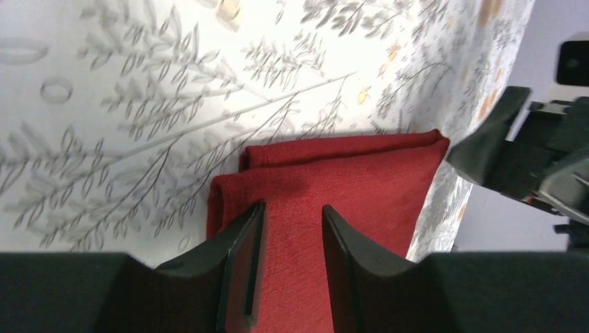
Quick check: fingertips to the red cloth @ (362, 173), along the approach axis, how far?
0.041 metres.
L/R offset to the red cloth from the tips?
Right: 0.046 metres.
